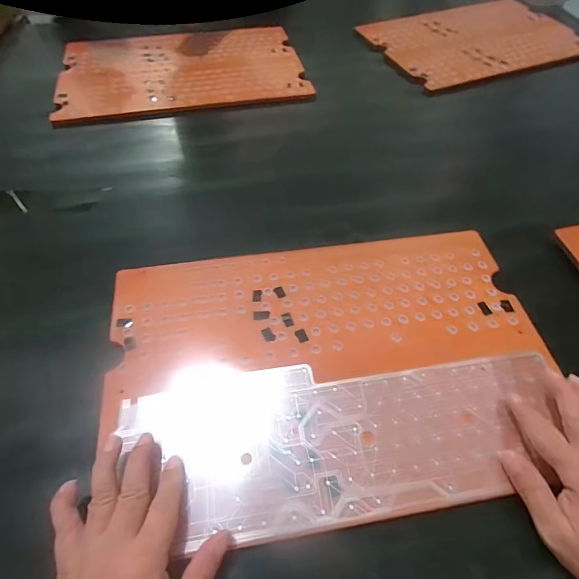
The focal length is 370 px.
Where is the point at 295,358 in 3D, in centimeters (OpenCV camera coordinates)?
(0.6, 6.8, 36.3)

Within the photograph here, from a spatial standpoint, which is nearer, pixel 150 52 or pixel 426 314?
pixel 426 314

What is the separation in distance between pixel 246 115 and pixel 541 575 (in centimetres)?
65.1

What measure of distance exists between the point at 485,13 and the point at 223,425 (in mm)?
1005

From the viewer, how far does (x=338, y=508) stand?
0.955 feet

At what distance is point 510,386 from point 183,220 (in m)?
0.450

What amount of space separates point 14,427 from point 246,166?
45.0cm

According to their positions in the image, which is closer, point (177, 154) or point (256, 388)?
point (256, 388)

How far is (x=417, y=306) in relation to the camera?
0.399 metres

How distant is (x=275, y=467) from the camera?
1.003 feet

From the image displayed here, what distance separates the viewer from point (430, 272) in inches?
16.80

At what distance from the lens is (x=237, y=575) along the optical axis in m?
0.276

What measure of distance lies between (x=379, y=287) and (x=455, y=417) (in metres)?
0.150

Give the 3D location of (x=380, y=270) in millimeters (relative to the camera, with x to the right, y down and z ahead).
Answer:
(104, -22, 426)

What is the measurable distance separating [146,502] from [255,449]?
0.089 m

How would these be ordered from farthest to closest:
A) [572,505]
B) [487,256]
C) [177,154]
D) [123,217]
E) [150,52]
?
[150,52]
[177,154]
[123,217]
[487,256]
[572,505]

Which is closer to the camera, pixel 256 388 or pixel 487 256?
pixel 256 388

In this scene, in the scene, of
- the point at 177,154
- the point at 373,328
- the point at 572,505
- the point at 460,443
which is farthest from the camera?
the point at 177,154

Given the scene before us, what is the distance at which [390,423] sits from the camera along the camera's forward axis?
329 millimetres

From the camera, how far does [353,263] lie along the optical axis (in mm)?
431

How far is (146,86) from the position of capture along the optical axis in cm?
62.9

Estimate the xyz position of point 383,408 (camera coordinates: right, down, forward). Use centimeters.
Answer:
(8.5, 10.8, 33.6)

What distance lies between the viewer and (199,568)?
25.3 cm
